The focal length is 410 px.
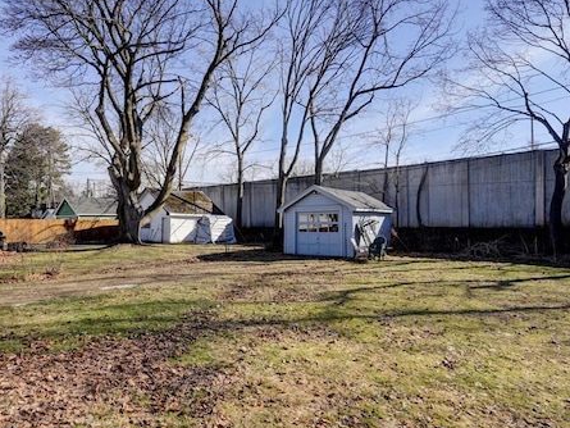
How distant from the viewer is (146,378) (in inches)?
159

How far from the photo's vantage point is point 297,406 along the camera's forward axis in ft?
12.0

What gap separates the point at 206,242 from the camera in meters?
26.1

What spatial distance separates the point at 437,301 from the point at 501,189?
11.9m

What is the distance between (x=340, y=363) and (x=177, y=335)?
226cm

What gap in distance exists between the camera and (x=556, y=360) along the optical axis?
16.7 feet

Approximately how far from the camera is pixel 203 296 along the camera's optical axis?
819 centimetres

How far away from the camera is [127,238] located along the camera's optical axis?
21.3 m

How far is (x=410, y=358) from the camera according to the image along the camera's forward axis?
503cm

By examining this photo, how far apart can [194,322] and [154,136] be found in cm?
3107

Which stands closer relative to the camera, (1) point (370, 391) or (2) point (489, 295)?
(1) point (370, 391)

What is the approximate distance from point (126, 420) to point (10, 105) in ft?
126

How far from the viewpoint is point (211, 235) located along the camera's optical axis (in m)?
26.4

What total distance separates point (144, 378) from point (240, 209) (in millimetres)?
23818

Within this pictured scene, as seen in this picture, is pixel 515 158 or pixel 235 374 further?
pixel 515 158

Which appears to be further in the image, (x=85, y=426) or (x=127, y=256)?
(x=127, y=256)

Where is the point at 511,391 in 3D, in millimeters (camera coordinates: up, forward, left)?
(-1774, 4188, -2252)

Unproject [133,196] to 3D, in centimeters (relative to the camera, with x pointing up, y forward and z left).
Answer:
(83, 1944, 735)

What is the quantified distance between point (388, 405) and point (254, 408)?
1229mm

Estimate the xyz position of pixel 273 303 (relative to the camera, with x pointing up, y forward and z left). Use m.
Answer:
(-1.70, 7.76, 0.24)

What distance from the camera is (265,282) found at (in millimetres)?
10175

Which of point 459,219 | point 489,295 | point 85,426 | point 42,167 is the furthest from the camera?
point 42,167

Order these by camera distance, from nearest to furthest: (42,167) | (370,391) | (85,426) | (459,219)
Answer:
(85,426) → (370,391) → (459,219) → (42,167)
